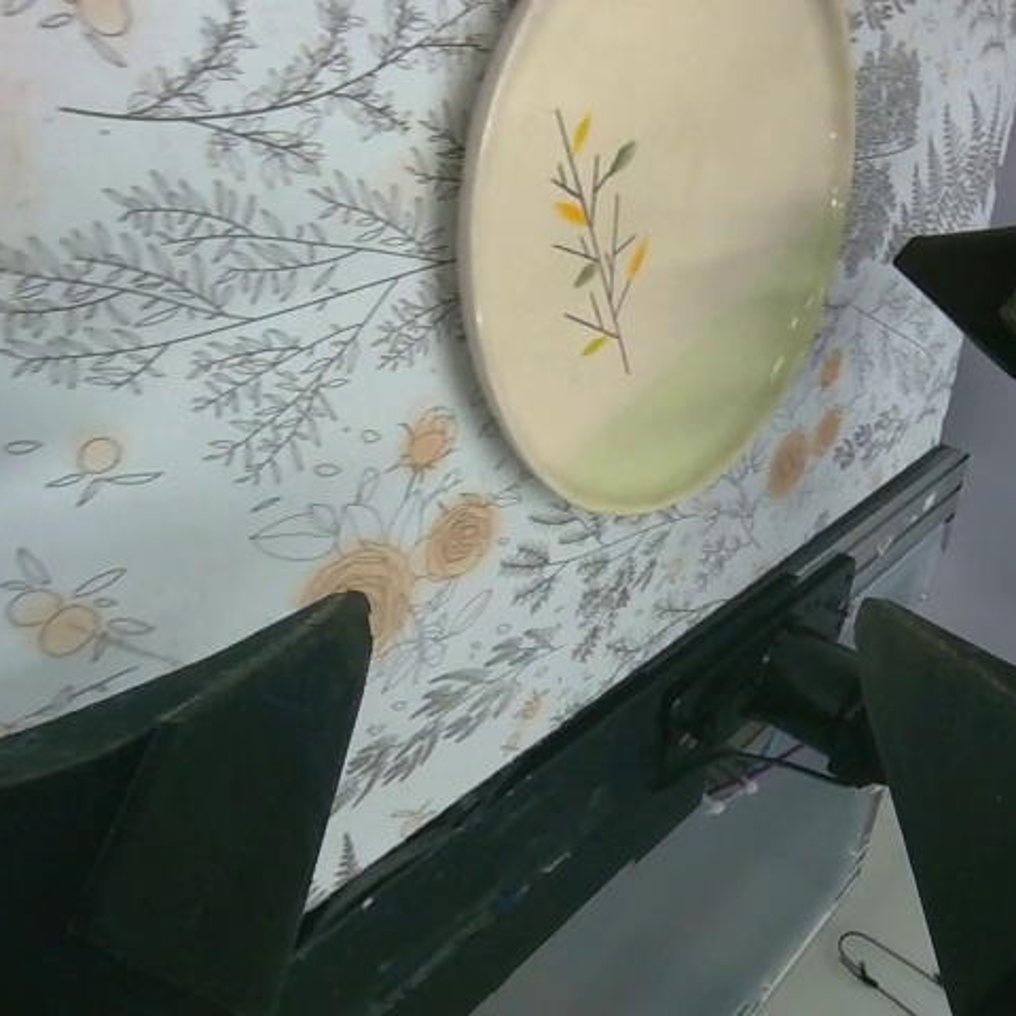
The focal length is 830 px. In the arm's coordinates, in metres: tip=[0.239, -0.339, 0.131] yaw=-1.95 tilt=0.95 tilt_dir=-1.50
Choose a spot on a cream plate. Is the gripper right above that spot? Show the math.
Cream plate: pixel (661, 149)
Spot straight below the gripper: (271, 450)
Gap right in the image ~ 0.143 m
Gap up in the image ~ 0.061 m
Image right, in the arm's axes = (cos(yaw), sin(yaw)) = (cos(-1.95), sin(-1.95)) = (-0.370, -0.929)
Image up, in the arm's axes = (-sin(yaw), cos(yaw)) = (0.929, -0.370)
Move = gap right * image right + gap up * image up = 0.143 * (-0.370, -0.929) + 0.061 * (0.929, -0.370) = (0.004, -0.155) m
New position = tip + move = (0.239, -0.339) + (0.004, -0.155) = (0.243, -0.494) m
Length of the move = sqrt(0.004**2 + (-0.155)**2) = 0.155 m
Lined up (within 0.02 m)? 0.155 >= 0.02, so no
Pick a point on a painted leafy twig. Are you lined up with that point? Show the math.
Painted leafy twig: pixel (608, 255)
Spot straight below the gripper: (271, 450)
Gap right in the image ~ 0.118 m
Gap up in the image ~ 0.031 m
Image right, in the arm's axes = (cos(yaw), sin(yaw)) = (cos(-1.95), sin(-1.95)) = (-0.370, -0.929)
Image up, in the arm's axes = (-sin(yaw), cos(yaw)) = (0.929, -0.370)
Move = gap right * image right + gap up * image up = 0.118 * (-0.370, -0.929) + 0.031 * (0.929, -0.370) = (-0.015, -0.121) m
New position = tip + move = (0.239, -0.339) + (-0.015, -0.121) = (0.224, -0.460) m
Length of the move = sqrt((-0.015)**2 + (-0.121)**2) = 0.122 m
Lined up (within 0.02 m)? 0.122 >= 0.02, so no
